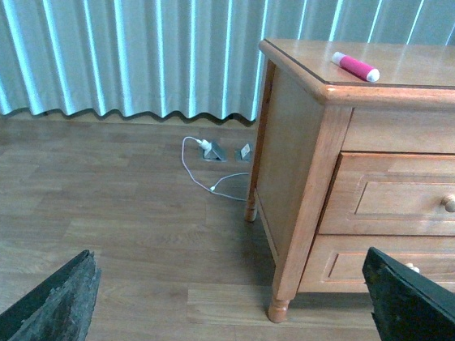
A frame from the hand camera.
Query: how much left or right till im lined up with the marker
Answer in centimetres.
Result: 20.9cm right
Query: How far away from the viewer does the marker sit? Answer in centimetres.
Result: roughly 42.2cm
Query: From the gripper's perspective, how far above or below its aim is the marker? Answer in centimetres.
Result: 0.6cm up
